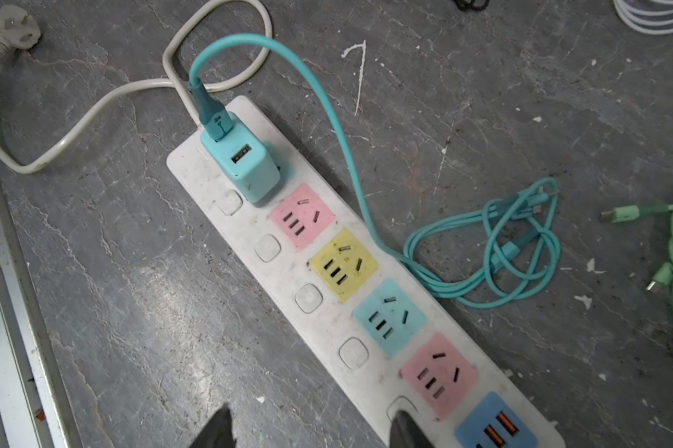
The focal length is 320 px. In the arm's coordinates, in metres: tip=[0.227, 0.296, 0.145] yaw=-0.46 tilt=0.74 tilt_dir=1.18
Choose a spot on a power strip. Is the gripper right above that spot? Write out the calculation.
Power strip: at (320, 333)
Spot straight below the gripper: (321, 372)
Error right in the picture ≈ 0.001 m
Error up in the picture ≈ 0.025 m
Picture right, in the arm's axes = (cos(yaw), sin(yaw)) = (cos(-0.46), sin(-0.46)) = (0.896, -0.444)
Picture up, in the arm's axes = (-sin(yaw), cos(yaw)) = (0.444, 0.896)
Move = error right · picture right + error up · picture up = 0.001 · (0.896, -0.444) + 0.025 · (0.444, 0.896) = (0.012, 0.022) m
Goal = tip + move = (0.227, 0.296) + (0.012, 0.022) = (0.239, 0.318) m
Distance to move = √(0.012² + 0.022²) = 0.025 m
Lined up (within 0.02 m)? 0.025 ≥ 0.02, so no
